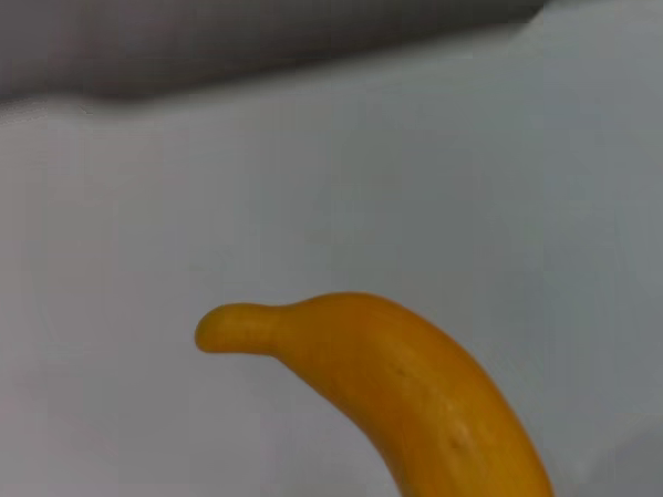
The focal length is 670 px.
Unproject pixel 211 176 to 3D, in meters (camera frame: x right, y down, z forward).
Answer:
(-0.061, -0.037, 0.345)

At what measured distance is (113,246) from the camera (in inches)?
12.66

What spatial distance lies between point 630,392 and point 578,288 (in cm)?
5.3

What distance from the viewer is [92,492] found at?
0.869 feet

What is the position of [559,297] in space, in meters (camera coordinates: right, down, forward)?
(0.109, 0.023, 0.325)

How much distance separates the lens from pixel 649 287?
1.092ft

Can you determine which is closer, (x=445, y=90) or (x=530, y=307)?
(x=530, y=307)

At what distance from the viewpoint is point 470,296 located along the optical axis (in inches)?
12.63

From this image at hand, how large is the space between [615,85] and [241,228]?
23.6 centimetres

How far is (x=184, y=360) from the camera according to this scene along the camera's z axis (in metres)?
0.295

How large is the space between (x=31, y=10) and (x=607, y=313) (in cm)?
32.2

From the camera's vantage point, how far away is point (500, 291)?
32.4cm

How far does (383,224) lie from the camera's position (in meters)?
0.338

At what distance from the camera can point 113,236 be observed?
1.063ft

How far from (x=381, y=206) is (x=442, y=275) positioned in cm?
4.8

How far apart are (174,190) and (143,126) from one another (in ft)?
0.147

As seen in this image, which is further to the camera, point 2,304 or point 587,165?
point 587,165

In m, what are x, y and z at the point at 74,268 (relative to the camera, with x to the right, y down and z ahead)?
(-0.119, 0.009, 0.314)

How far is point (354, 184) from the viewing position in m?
0.349

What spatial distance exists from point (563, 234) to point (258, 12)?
0.202m
